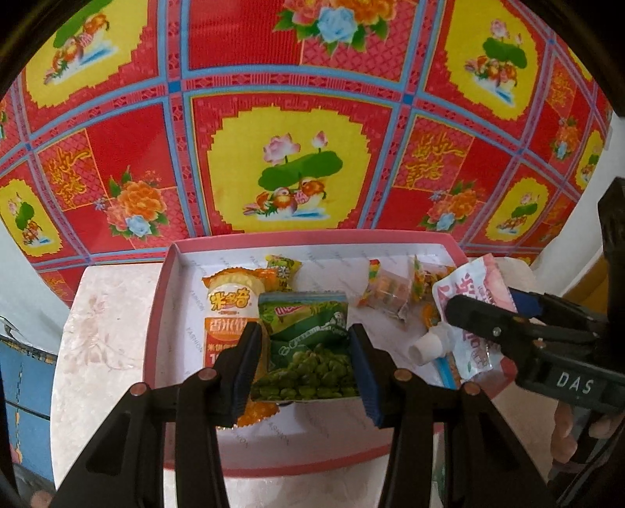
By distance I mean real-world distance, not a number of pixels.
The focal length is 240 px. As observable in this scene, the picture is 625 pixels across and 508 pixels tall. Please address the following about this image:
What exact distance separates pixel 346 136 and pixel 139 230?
18.4 centimetres

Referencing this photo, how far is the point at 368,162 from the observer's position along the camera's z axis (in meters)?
0.159

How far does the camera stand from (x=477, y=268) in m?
0.125

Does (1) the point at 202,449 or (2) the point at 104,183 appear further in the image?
(2) the point at 104,183

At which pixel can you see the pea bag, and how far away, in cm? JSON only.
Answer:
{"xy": [309, 344], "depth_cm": 10.6}

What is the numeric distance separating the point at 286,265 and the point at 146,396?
146mm

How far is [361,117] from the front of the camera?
0.131 metres

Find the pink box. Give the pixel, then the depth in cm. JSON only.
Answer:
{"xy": [156, 313], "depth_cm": 14.4}

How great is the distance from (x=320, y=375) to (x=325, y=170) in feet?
0.439

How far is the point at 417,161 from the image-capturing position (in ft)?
0.524

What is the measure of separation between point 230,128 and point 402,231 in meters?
0.178

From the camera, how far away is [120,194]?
14.1 cm

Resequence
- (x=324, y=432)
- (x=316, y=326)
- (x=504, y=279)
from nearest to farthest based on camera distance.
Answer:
(x=316, y=326)
(x=324, y=432)
(x=504, y=279)

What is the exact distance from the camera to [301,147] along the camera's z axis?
14.6 centimetres

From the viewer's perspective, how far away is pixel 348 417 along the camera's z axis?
5.43 inches

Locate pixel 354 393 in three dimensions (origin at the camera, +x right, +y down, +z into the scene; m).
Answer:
(0.024, 0.058, 0.096)

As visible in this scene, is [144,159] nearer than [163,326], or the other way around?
[144,159]

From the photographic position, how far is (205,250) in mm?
193

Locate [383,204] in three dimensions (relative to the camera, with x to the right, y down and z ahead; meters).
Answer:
(0.069, -0.054, 0.192)
